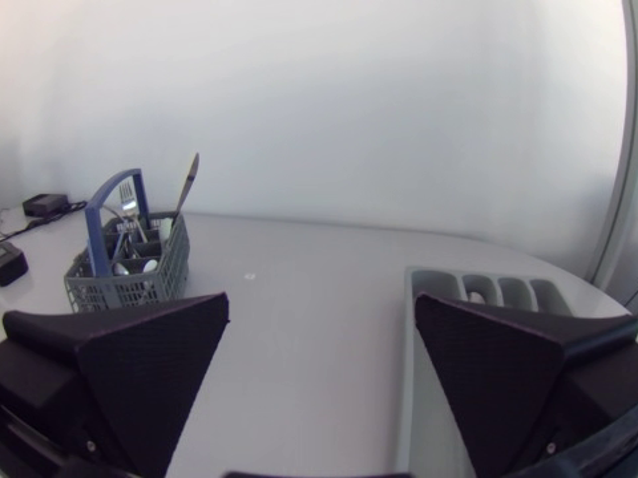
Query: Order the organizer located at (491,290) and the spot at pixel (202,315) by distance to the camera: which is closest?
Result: The spot at pixel (202,315).
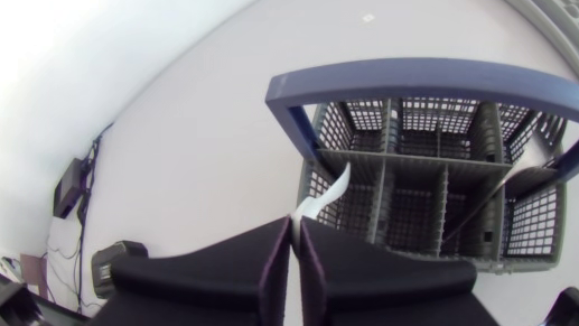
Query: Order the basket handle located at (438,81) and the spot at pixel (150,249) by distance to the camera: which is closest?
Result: The basket handle located at (438,81).
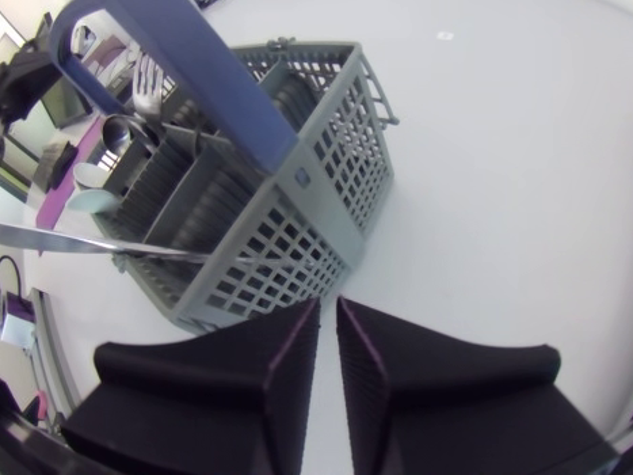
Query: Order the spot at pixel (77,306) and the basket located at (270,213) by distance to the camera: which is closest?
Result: The basket located at (270,213).
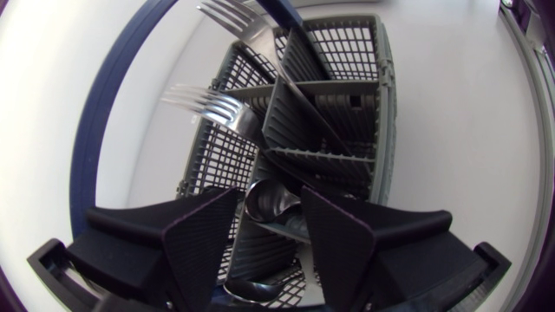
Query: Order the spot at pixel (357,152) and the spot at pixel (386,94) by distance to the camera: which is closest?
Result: The spot at pixel (386,94).
